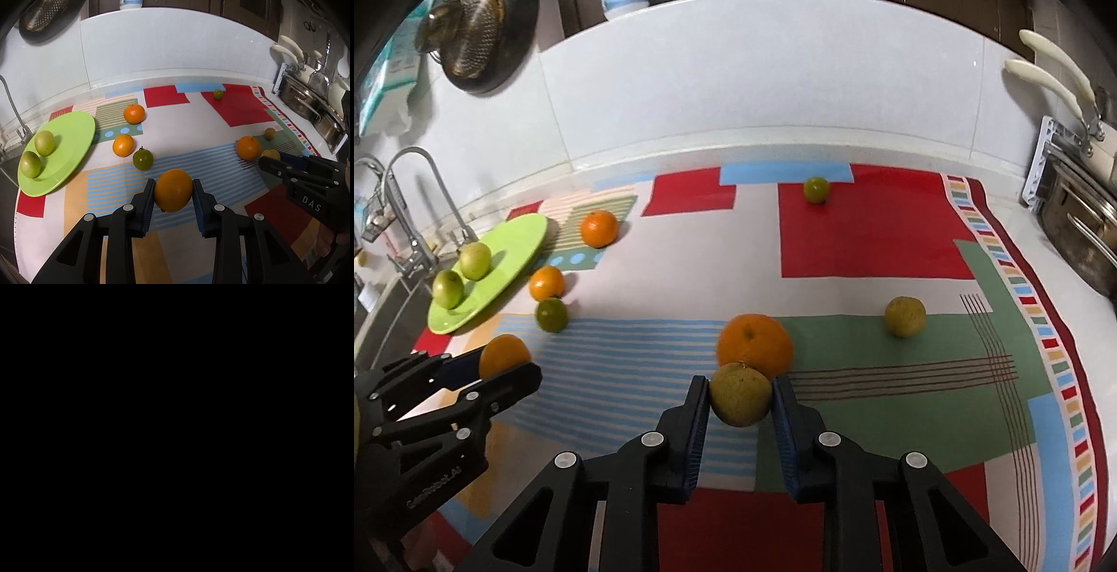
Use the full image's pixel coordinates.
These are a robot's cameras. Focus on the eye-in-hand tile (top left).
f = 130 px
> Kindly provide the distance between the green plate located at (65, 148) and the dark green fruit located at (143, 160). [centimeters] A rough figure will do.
17
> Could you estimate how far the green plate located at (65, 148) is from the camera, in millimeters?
194
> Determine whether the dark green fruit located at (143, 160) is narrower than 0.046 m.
yes
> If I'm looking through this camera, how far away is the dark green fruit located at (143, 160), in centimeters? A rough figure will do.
17
